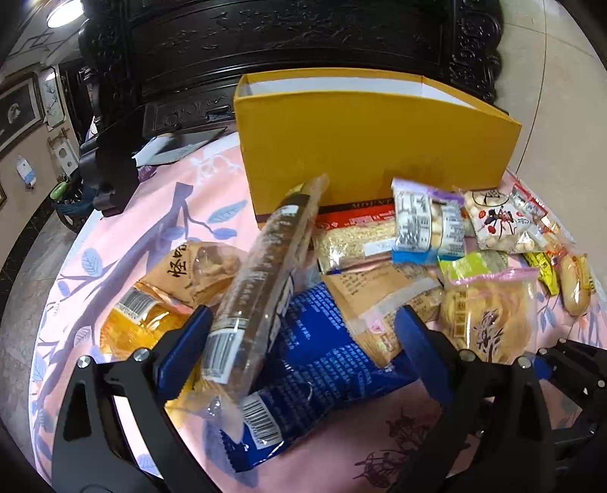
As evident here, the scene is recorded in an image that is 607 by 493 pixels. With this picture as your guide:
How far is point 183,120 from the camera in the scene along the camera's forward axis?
0.320 metres

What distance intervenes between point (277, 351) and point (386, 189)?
16.8 cm

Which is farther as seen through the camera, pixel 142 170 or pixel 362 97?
pixel 142 170

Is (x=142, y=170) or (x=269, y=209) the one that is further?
(x=142, y=170)

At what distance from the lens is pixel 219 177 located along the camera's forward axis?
0.904 ft

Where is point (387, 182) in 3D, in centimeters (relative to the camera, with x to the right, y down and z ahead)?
(7.7, -5.3, 19.8)

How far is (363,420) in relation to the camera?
4.04 inches

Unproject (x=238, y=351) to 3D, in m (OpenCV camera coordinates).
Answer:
(-0.023, 0.040, 0.075)

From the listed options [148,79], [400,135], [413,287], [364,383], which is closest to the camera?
[364,383]

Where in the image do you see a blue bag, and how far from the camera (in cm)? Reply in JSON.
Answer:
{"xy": [322, 372], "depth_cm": 10.0}

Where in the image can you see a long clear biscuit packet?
(261, 288)

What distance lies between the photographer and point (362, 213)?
20.4cm

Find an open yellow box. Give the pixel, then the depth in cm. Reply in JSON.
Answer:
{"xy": [379, 151], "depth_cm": 17.3}

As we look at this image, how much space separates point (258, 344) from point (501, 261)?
20.7cm

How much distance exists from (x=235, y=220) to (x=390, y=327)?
0.173 meters

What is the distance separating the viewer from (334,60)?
0.328 m

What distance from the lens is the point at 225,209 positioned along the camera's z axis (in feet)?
0.785

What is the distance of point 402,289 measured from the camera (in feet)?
0.432

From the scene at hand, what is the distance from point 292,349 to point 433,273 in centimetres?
11.2

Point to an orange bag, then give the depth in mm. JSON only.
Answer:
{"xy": [129, 326], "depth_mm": 101}

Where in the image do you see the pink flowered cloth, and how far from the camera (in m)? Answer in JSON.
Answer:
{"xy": [159, 227], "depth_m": 0.208}

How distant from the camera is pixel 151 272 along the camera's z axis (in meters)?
0.151
